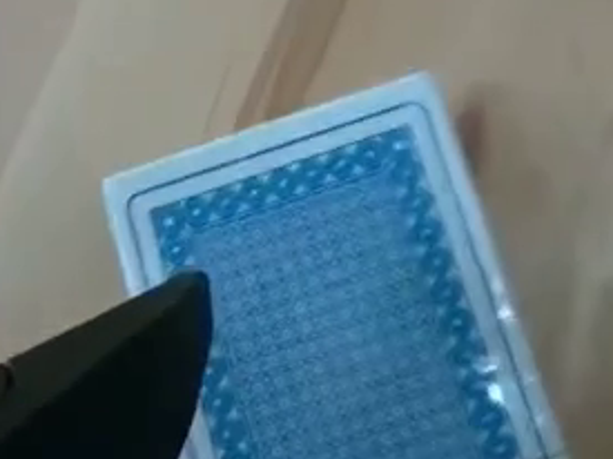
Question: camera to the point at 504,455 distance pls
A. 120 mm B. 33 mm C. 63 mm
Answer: A. 120 mm

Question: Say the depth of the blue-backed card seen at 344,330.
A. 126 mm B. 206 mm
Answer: A. 126 mm

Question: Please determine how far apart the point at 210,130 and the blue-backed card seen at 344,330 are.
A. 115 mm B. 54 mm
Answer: B. 54 mm

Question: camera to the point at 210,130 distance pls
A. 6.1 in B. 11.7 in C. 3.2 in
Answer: A. 6.1 in

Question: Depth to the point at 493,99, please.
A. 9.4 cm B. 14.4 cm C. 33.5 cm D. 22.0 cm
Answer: B. 14.4 cm

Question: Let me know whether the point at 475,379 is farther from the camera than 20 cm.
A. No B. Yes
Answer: A. No

